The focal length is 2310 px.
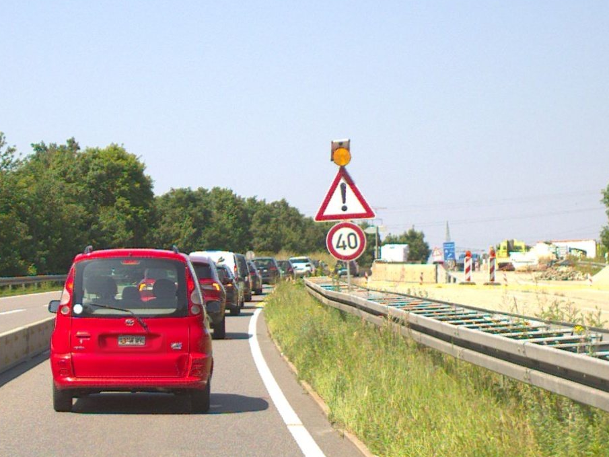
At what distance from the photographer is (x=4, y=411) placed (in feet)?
76.0

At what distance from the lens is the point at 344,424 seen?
2196 centimetres

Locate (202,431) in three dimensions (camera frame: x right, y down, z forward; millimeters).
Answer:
(-903, 1806, 20563)

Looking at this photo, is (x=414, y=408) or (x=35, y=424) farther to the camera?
(x=35, y=424)

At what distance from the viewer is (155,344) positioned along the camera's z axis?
22718 mm

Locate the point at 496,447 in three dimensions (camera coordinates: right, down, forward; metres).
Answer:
(1.25, 1.41, 15.02)

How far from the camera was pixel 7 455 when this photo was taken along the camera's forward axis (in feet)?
59.2

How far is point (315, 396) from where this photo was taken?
85.2 feet

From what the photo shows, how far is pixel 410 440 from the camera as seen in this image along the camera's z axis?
1696 centimetres

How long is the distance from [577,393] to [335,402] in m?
10.1

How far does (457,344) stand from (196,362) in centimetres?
258

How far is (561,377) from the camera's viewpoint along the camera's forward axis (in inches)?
606

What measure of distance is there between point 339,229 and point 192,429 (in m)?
22.6

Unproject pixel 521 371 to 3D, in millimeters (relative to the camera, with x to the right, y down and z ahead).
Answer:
(1602, 1053, 17190)

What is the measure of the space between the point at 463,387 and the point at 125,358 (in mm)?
4021

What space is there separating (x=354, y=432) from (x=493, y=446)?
5.56 m

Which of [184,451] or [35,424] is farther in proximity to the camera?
[35,424]

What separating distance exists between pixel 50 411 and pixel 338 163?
20872 millimetres

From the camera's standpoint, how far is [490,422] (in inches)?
620

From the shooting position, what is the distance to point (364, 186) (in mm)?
43679
